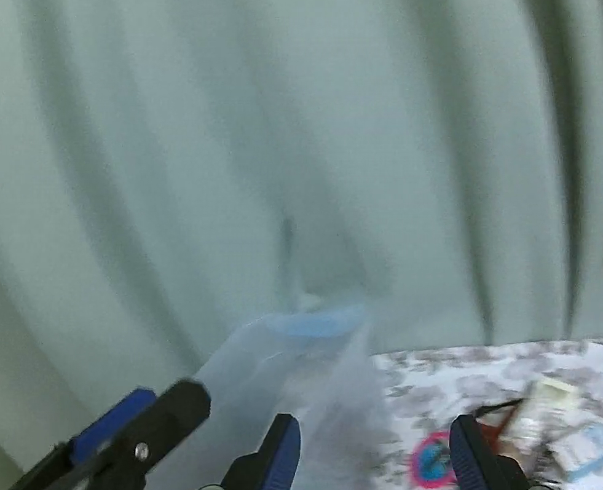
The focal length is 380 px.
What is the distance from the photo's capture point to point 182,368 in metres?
0.515

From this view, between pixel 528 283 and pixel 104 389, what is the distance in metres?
0.551

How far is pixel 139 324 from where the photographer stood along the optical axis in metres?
0.461

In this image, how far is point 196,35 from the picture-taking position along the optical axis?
42.4 cm

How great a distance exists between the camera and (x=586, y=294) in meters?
0.371

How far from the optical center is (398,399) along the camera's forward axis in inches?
18.89

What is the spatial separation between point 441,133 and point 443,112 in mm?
27

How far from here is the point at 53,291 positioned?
382 millimetres

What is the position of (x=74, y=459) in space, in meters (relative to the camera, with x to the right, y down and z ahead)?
(-0.113, 0.090, 0.134)

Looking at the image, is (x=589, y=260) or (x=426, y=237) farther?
(x=426, y=237)

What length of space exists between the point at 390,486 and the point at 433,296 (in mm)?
257

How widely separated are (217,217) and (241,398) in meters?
0.249

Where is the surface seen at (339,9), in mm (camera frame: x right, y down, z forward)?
(28, -264, 361)

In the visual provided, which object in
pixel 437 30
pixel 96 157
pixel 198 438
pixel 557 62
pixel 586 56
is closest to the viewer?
pixel 586 56

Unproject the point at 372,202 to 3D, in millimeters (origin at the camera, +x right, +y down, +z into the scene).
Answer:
(83, -52, 448)

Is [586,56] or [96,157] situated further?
[96,157]

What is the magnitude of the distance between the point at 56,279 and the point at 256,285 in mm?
291

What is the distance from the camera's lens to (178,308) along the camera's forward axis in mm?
561

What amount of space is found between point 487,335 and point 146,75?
0.593m

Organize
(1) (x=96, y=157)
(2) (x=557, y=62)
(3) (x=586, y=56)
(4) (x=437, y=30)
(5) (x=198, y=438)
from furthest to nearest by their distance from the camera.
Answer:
1. (1) (x=96, y=157)
2. (5) (x=198, y=438)
3. (4) (x=437, y=30)
4. (2) (x=557, y=62)
5. (3) (x=586, y=56)

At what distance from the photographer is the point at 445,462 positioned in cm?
33.4

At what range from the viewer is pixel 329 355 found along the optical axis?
1.547 feet

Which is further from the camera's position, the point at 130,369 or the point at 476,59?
the point at 130,369
